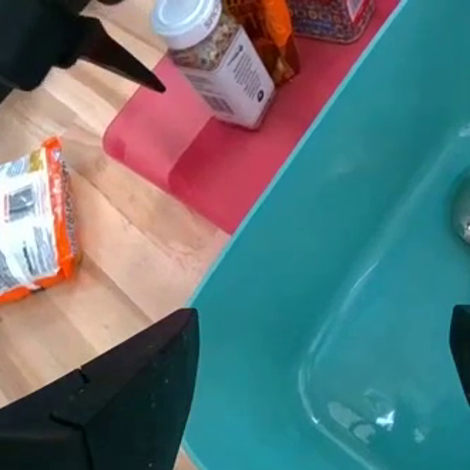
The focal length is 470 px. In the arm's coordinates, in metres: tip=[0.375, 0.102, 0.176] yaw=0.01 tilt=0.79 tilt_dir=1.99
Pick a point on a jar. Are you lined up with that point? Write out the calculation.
Jar: at (212, 54)
Where the gripper would land if lowered vertically: (428, 386)
Offset right in the image ≈ -0.108 m
Offset up in the image ≈ 0.209 m
Image right, in the arm's axes = (cos(yaw), sin(yaw)) = (cos(0.01), sin(0.01)) = (1.000, 0.010)
Image up, in the arm's axes = (-sin(yaw), cos(yaw)) = (-0.010, 1.000)
Move = offset right · image right + offset up · image up = -0.108 · (1.000, 0.010) + 0.209 · (-0.010, 1.000) = (-0.110, 0.208) m
Target = tip + move = (0.375, 0.102) + (-0.110, 0.208) = (0.265, 0.310) m
Length of the move = √((-0.110)² + 0.208²) = 0.235 m
Lined up (within 0.02 m)? 0.235 ≥ 0.02, so no
